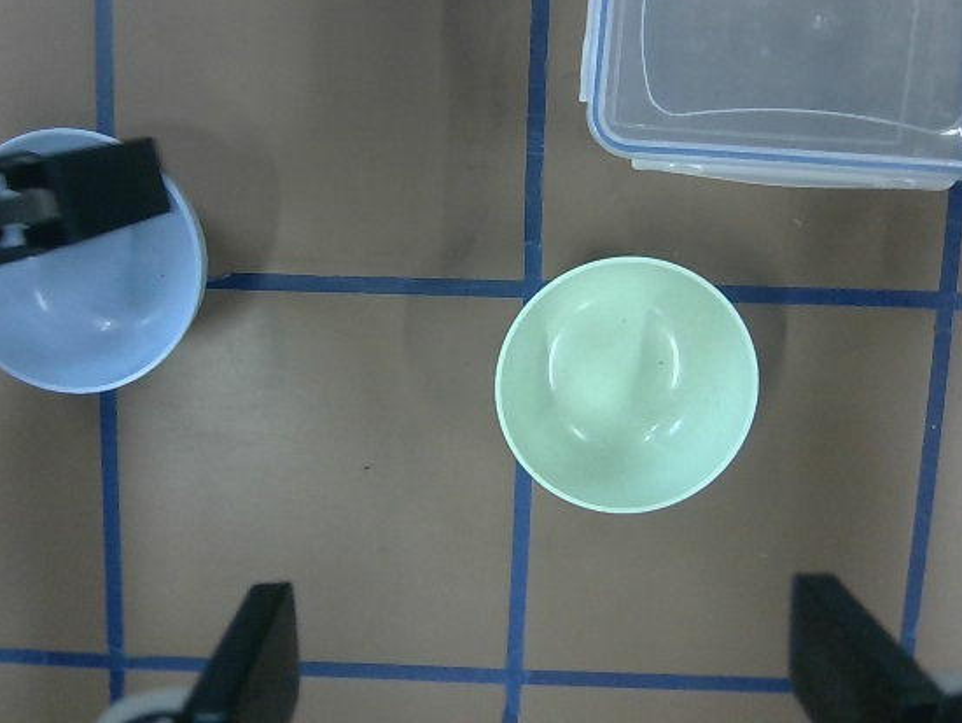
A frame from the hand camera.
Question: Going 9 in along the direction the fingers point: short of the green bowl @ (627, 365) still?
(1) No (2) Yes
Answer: 2

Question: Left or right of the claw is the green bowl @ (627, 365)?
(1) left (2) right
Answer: 2

